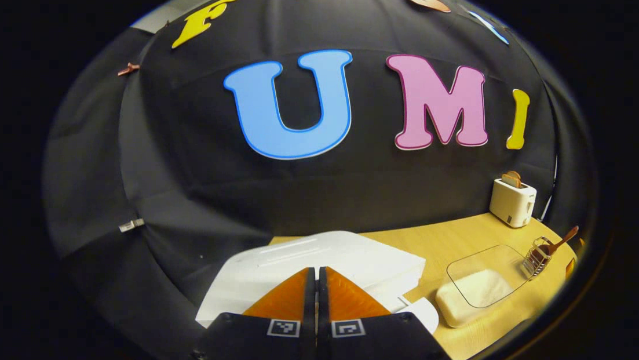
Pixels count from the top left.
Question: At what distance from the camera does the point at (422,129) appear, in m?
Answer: It's about 0.422 metres away.

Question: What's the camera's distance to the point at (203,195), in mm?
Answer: It's 532 millimetres away.

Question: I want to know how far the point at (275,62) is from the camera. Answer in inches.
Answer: Close to 14.3 inches.

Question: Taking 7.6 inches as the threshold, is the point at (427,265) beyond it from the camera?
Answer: yes

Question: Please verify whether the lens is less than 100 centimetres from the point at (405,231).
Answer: yes

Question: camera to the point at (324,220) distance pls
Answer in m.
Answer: Somewhere near 0.576 metres.

